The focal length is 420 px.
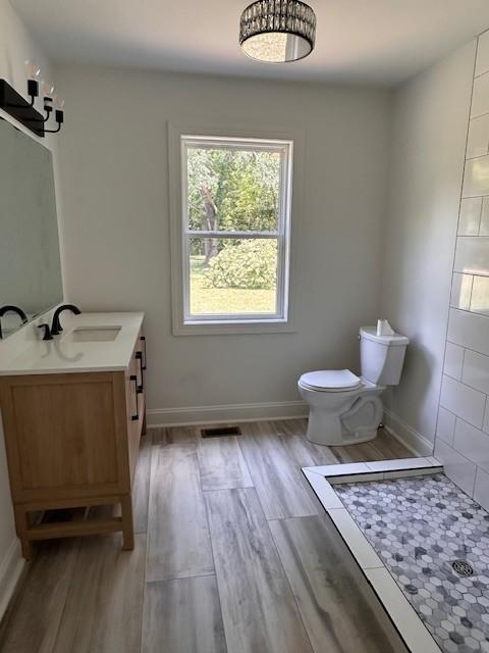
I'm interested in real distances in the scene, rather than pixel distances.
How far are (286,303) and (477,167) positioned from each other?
4.82 ft

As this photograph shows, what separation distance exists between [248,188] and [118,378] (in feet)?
6.06

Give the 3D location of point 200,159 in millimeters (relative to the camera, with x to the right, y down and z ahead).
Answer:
(-309, -1162, 2957)

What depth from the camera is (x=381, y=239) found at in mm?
3225

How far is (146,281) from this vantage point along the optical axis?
9.66 feet

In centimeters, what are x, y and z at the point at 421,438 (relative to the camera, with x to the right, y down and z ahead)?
(117, 74, 280)

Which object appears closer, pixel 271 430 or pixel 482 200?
pixel 482 200

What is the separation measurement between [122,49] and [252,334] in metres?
1.95

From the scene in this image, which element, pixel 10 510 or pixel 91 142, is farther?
pixel 91 142

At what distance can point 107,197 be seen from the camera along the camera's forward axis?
9.18 ft

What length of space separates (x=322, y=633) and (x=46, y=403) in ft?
4.45

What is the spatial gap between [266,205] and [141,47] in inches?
48.6

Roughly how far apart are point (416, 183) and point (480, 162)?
0.59 m

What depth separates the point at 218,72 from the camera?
2723mm

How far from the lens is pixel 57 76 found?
2627 mm

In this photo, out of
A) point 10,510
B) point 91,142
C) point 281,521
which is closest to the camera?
point 10,510

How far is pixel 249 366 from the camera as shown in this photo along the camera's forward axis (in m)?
3.22

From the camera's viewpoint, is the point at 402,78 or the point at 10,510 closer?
the point at 10,510

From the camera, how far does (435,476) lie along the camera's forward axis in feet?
8.29

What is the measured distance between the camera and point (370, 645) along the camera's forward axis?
1476 millimetres

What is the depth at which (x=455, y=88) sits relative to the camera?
2.39m

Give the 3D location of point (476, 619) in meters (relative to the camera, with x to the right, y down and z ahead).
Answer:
(0.86, 1.09, 1.58)

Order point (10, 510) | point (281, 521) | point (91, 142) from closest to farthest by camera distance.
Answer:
point (10, 510) < point (281, 521) < point (91, 142)
